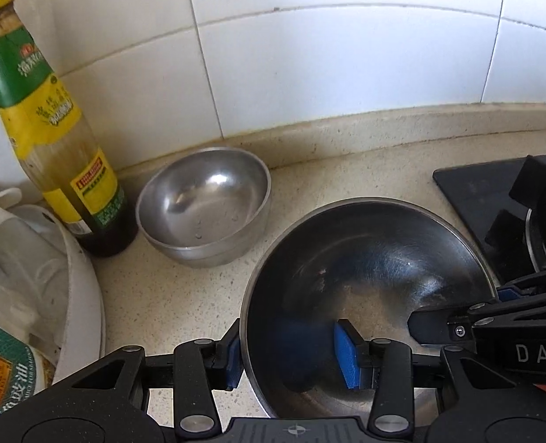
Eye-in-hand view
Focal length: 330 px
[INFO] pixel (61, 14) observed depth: 19.4 centimeters
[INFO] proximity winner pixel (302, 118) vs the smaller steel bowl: The smaller steel bowl
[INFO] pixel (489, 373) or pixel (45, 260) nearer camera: Pixel (489, 373)
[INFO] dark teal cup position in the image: Dark teal cup not visible
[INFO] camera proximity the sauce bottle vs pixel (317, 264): Pixel (317, 264)
